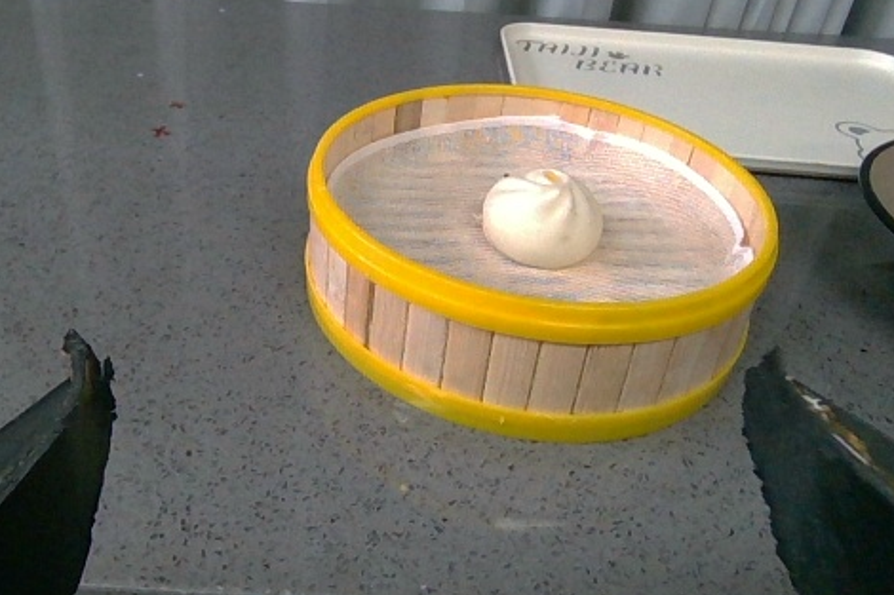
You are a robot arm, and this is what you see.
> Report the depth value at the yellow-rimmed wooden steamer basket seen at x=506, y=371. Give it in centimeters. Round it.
About 29 centimeters.
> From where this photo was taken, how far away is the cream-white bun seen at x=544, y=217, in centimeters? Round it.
About 35 centimeters.
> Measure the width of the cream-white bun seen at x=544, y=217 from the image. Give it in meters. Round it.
About 0.06 meters.
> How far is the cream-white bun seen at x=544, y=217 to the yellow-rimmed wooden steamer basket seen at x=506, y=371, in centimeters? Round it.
About 9 centimeters.
